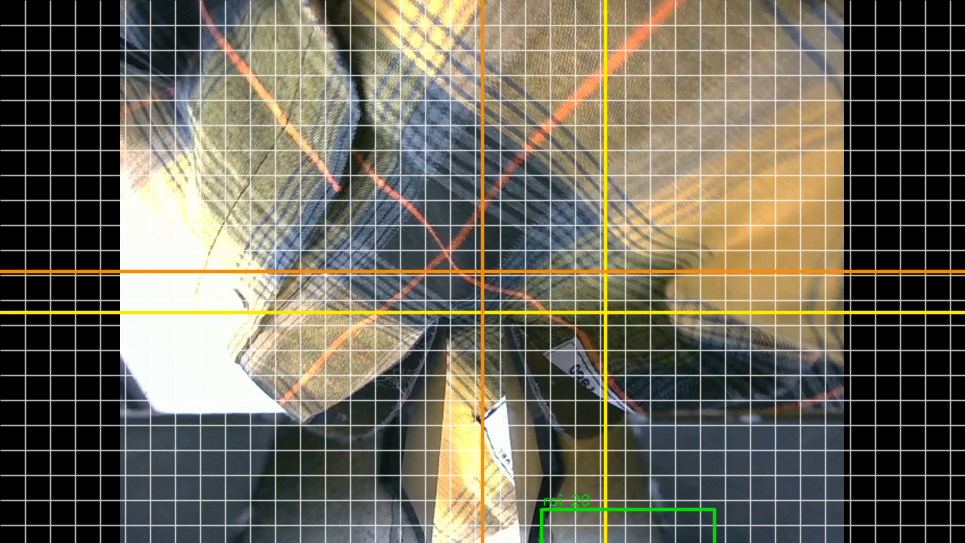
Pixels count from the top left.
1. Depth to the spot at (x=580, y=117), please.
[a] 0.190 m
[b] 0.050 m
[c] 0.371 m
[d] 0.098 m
[d] 0.098 m
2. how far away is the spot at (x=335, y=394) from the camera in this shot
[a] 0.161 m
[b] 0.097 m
[a] 0.161 m
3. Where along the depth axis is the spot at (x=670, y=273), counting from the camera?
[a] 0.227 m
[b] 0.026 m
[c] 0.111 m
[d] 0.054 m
[c] 0.111 m
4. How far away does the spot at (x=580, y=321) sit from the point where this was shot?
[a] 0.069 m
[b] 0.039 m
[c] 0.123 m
[c] 0.123 m
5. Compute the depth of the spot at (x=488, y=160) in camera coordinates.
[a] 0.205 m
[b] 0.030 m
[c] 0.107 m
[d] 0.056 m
[c] 0.107 m
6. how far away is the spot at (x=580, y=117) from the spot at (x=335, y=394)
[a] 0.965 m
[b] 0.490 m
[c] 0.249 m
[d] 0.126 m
[d] 0.126 m
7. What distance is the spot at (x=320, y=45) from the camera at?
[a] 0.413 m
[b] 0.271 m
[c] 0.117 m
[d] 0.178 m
[c] 0.117 m
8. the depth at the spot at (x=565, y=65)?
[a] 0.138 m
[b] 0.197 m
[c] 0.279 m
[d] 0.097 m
[d] 0.097 m
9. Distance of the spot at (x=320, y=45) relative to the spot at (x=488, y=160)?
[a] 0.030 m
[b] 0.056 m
[b] 0.056 m
